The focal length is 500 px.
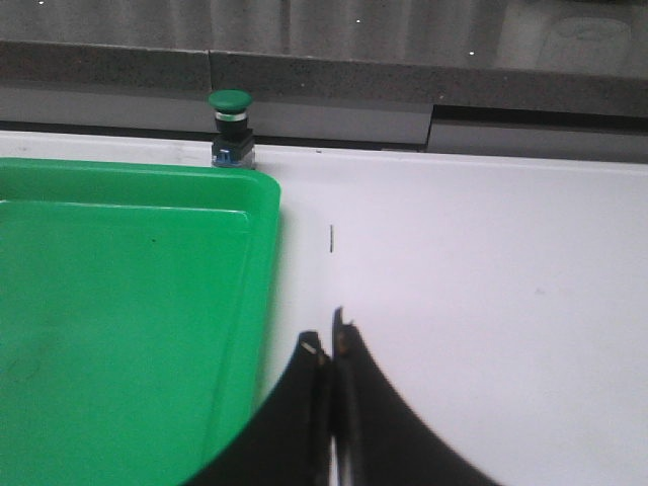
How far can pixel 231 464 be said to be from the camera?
0.216ft

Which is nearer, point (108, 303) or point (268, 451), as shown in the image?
point (268, 451)

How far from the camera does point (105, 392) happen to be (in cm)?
26.5

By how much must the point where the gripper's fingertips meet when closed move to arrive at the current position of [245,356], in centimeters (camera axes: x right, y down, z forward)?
(-4.2, 3.3, 14.2)

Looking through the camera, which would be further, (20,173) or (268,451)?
(20,173)

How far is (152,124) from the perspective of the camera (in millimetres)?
526

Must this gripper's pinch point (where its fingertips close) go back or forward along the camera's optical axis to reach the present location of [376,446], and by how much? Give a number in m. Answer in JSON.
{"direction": "back", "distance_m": 0.047}

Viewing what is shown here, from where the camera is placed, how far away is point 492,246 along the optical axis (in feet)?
1.30

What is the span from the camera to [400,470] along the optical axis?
2.49 inches

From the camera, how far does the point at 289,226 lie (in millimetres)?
406

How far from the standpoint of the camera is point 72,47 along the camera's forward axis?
0.47 meters

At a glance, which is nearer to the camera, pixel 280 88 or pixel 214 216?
pixel 214 216

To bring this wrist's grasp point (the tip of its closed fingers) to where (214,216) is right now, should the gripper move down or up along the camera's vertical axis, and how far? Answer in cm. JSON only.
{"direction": "up", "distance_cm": 4.4}

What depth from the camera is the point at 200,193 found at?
410 millimetres

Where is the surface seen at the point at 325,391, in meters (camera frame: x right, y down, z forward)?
(0.001, 0.028, 0.088)

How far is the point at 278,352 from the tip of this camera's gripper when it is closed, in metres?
0.19

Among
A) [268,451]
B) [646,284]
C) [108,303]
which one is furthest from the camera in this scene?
[646,284]

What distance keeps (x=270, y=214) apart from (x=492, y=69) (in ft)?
0.87

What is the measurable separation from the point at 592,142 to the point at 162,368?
480 millimetres

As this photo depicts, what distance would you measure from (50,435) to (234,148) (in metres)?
0.27

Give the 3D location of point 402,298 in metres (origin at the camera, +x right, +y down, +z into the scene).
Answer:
(0.056, 0.046, 0.342)

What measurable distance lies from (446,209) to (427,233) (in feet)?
0.15

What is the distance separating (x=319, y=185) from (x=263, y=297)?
7.39 inches

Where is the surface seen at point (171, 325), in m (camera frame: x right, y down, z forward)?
(-0.092, 0.058, 0.307)

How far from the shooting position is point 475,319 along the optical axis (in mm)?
329

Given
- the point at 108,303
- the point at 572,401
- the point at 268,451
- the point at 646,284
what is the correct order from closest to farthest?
1. the point at 268,451
2. the point at 572,401
3. the point at 108,303
4. the point at 646,284

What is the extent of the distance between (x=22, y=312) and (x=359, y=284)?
215 mm
